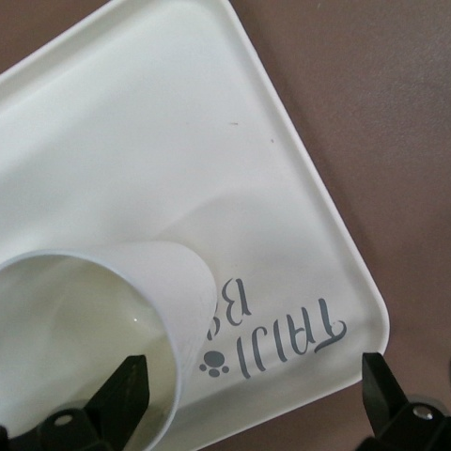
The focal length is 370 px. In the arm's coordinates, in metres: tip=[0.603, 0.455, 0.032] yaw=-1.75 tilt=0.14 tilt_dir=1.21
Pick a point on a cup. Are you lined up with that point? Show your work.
Cup: pixel (62, 315)
Where the gripper would land: (265, 333)
Offset right in the picture ≈ -0.085 m
Offset up in the picture ≈ 0.022 m
Picture right, in the arm's axes = (cos(yaw), sin(yaw)) = (cos(-1.75), sin(-1.75)) = (-0.178, -0.984)
Picture up, in the arm's axes = (-sin(yaw), cos(yaw)) = (0.984, -0.178)
Move = offset right * picture right + offset up * picture up = -0.085 * (-0.178, -0.984) + 0.022 * (0.984, -0.178) = (0.037, 0.080) m
New position = tip + move = (0.603, 0.455) + (0.037, 0.080) = (0.640, 0.535) m
Distance to move = sqrt(0.037^2 + 0.080^2) = 0.088 m
Lined up (within 0.02 m)? 0.088 >= 0.02, so no
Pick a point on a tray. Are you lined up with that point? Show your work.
Tray: pixel (143, 127)
Where the gripper would land: (265, 333)
Offset right in the picture ≈ -0.063 m
Offset up in the picture ≈ 0.111 m
Picture right, in the arm's axes = (cos(yaw), sin(yaw)) = (cos(-1.75), sin(-1.75)) = (-0.178, -0.984)
Picture up, in the arm's axes = (-sin(yaw), cos(yaw)) = (0.984, -0.178)
Move = offset right * picture right + offset up * picture up = -0.063 * (-0.178, -0.984) + 0.111 * (0.984, -0.178) = (0.120, 0.042) m
New position = tip + move = (0.603, 0.455) + (0.120, 0.042) = (0.723, 0.497) m
Distance to move = sqrt(0.120^2 + 0.042^2) = 0.127 m
Lined up (within 0.02 m)? 0.127 >= 0.02, so no
